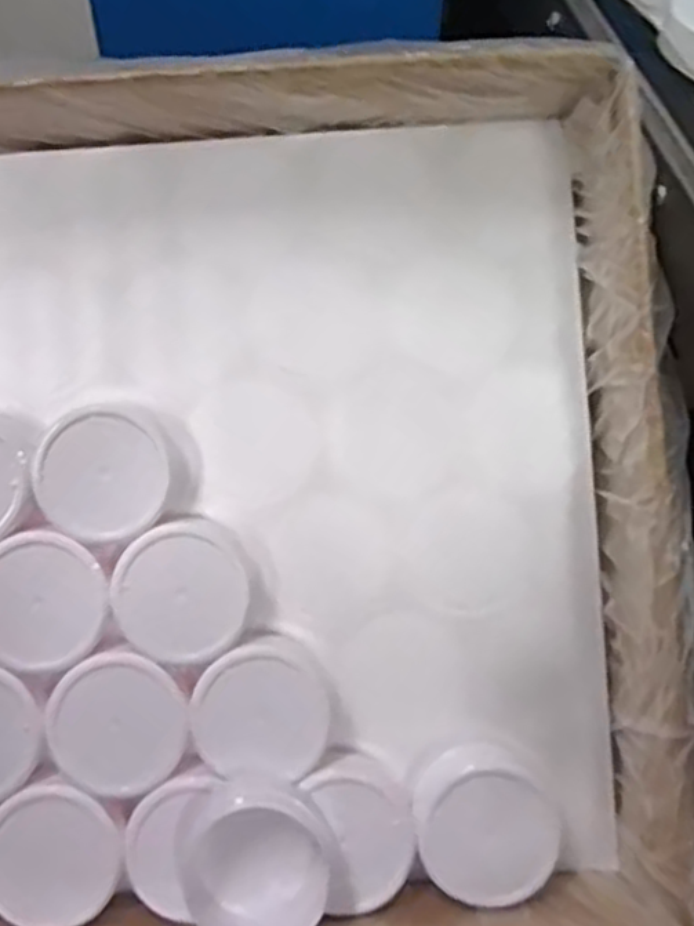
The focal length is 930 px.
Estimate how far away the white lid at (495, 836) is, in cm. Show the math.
Opposite edges: (486, 741), (486, 909)
True size ≈ 9.2 cm
Size in pixels = 909 − 741 = 168 px
Distance from the camera = focal length × true size ÷ size in pixels = 930 × 9.2 ÷ 168 = 50.9 cm
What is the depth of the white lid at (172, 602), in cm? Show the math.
Opposite edges: (188, 517), (187, 669)
True size ≈ 8.5 cm
Size in pixels = √((188 − 187)² + (669 − 517)²) = 152 px
Distance from the camera = focal length × true size ÷ size in pixels = 930 × 8.5 ÷ 152 = 52.0 cm
